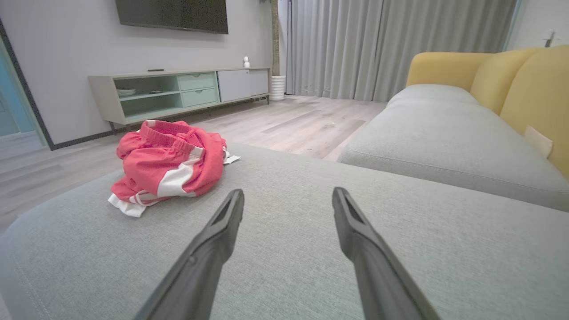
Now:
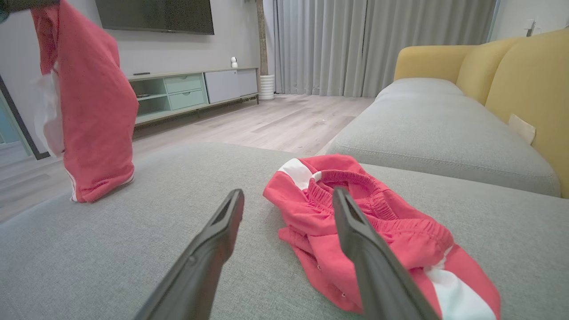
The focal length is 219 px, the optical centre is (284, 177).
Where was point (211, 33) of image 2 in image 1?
[226, 32]
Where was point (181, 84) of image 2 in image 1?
[193, 82]
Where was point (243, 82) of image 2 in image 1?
[255, 82]
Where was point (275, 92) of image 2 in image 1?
[286, 93]
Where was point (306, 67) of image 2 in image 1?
[318, 69]
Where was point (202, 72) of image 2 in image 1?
[215, 70]
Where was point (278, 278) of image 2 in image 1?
[298, 283]
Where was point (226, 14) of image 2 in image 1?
[241, 13]
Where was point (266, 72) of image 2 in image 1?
[278, 72]
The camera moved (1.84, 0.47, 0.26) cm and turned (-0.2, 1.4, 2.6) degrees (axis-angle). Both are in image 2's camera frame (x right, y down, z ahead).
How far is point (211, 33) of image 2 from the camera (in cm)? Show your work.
In image 1: (226, 32)
Lens distortion: small
With the camera's turn undone = (226, 32) rotated by (0.2, -1.4, -2.6) degrees = (213, 33)
Disparity in x = 213 − 211 = 2 px, too small to triangulate
Depth ≈ 259.9 cm
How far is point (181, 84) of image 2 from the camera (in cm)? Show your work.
In image 1: (193, 82)
Lens distortion: small
With the camera's turn undone = (193, 82) rotated by (0.2, -1.4, -2.6) degrees = (182, 84)
Disparity in x = 182 − 181 = 1 px, too small to triangulate
Depth ≈ 211.2 cm
